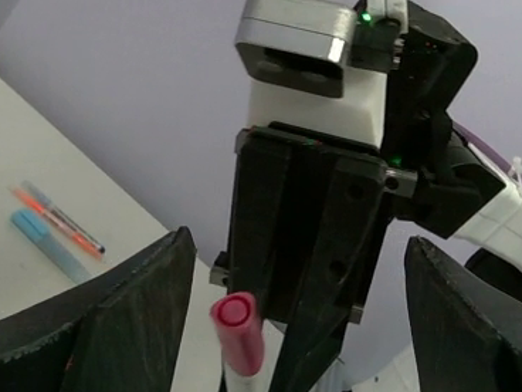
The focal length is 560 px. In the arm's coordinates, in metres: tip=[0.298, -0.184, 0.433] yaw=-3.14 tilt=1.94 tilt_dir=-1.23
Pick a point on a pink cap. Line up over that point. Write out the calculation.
Pink cap: pixel (234, 314)
Where the gripper would land: (249, 295)
Error right in the image: about -0.001 m
Error up in the image: about -0.007 m
Image right, in the arm's axes = (cos(yaw), sin(yaw)) = (cos(-3.14), sin(-3.14)) = (-1.000, -0.002)
Image up, in the arm's axes = (-sin(yaw), cos(yaw)) = (0.002, -1.000)
Move = error right * image right + error up * image up = -0.001 * (-1.000, -0.002) + (-0.007) * (0.002, -1.000) = (0.001, 0.007) m
Target = tip + move = (0.298, -0.184) + (0.001, 0.007) = (0.299, -0.177) m
Distance to move = sqrt(0.001^2 + 0.007^2) = 0.007 m
Lined up to begin with (within 0.02 m)? 0.007 < 0.02, so yes
